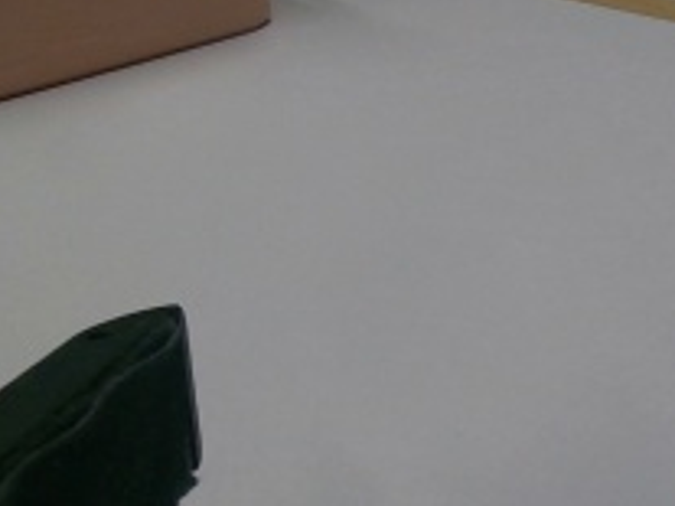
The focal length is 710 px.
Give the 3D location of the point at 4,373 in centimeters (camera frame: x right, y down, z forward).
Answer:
(-10.0, 3.7, 23.8)

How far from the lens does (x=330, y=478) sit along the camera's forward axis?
0.17 m

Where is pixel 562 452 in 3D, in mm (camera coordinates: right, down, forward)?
(54, 48, 162)

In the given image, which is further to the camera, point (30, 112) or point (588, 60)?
point (30, 112)

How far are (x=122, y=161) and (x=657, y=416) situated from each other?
27.6 cm

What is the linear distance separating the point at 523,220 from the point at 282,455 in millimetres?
123

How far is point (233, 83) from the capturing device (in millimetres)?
422

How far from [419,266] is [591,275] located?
0.191ft

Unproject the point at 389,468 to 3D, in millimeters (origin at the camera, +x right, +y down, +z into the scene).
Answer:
(13, 52, 171)

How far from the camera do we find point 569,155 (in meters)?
0.28

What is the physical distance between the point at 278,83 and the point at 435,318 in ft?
0.77

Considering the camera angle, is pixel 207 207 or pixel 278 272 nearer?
pixel 278 272

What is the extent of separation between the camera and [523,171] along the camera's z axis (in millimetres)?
281

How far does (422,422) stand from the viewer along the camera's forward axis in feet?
0.59

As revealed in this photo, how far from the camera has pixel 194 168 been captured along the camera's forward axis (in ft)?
1.11

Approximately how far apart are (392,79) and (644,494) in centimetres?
28.8

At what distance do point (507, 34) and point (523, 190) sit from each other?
0.19 meters

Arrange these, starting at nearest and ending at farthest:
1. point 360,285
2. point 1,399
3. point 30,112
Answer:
point 1,399
point 360,285
point 30,112

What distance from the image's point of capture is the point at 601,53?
0.37 m

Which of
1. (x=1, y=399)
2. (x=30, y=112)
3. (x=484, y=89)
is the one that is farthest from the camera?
(x=30, y=112)

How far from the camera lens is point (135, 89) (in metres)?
0.44

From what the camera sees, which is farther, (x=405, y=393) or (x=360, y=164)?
(x=360, y=164)

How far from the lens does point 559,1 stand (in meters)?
0.46
